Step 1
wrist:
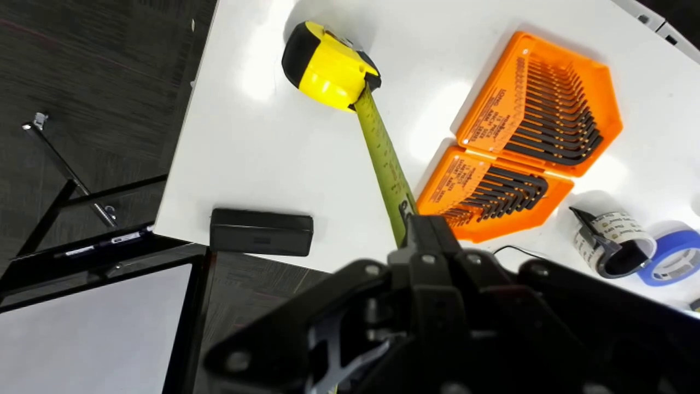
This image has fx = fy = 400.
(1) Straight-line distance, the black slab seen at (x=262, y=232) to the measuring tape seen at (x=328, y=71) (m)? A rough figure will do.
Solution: 0.23
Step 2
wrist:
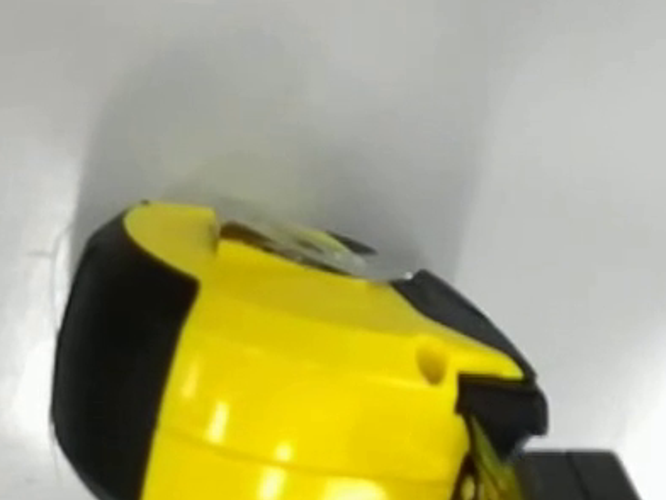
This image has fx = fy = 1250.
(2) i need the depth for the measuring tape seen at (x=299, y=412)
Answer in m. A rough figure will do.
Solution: 0.20
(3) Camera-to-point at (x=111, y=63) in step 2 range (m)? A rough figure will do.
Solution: 0.25
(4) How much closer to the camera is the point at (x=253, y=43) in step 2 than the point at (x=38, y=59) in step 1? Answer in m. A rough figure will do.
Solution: 1.12
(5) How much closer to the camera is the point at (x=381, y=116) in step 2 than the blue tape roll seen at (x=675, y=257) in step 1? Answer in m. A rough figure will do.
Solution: 0.39
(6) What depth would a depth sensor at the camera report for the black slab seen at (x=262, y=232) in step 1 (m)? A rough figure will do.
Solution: 0.49
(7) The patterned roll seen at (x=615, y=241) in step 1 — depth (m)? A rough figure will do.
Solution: 0.55
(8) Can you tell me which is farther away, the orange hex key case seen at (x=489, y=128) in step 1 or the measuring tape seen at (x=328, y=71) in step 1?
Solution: orange hex key case
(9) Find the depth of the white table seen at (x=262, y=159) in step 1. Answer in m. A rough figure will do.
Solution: 0.46
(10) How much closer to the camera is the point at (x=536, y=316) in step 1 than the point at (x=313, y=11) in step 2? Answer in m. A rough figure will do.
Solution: 0.16
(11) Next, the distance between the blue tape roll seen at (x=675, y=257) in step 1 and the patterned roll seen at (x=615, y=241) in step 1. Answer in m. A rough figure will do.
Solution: 0.19
